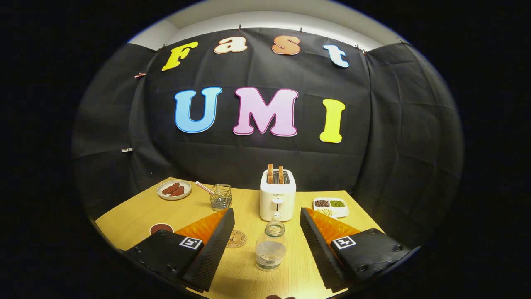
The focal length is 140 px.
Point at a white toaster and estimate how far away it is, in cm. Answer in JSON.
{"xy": [277, 193], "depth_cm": 39.6}
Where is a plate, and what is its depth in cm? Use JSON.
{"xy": [164, 185], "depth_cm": 57.2}
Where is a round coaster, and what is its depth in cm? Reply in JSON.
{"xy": [237, 242], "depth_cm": 31.1}
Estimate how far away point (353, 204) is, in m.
0.524
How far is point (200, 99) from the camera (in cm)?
66.4
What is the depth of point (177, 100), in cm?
65.4
